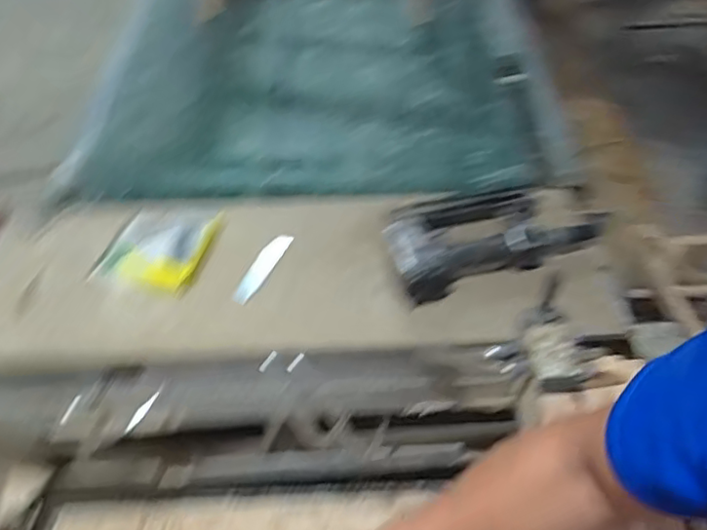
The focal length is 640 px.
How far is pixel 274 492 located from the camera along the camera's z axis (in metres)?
1.065

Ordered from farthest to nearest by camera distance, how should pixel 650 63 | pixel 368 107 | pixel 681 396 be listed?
1. pixel 650 63
2. pixel 368 107
3. pixel 681 396

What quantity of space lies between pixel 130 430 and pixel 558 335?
22.45 inches

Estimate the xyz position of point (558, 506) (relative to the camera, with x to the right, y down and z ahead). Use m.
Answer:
(0.148, 0.174, 0.459)

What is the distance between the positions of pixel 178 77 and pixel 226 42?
0.448 feet

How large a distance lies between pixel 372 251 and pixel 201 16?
806 millimetres

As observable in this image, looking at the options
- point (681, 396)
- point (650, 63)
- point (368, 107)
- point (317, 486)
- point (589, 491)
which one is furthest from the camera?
point (650, 63)

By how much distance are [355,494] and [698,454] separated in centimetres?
80.8

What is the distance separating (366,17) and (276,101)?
0.396 metres

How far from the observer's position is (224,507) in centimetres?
105.1

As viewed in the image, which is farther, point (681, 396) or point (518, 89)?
point (518, 89)

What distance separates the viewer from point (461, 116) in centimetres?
127.0

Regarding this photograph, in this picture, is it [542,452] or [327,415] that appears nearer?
[542,452]

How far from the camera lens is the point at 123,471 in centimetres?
106.0

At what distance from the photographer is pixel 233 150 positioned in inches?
46.60

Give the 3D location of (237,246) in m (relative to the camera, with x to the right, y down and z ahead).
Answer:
(-0.154, -0.025, 0.845)

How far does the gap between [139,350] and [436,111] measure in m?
0.772

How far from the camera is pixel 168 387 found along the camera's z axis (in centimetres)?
82.8

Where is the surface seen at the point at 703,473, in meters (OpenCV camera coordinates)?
(0.176, 0.104, 0.319)

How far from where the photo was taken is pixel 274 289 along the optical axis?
2.670ft

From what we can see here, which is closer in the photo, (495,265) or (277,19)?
(495,265)

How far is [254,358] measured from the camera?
0.794m

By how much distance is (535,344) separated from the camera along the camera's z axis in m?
0.709
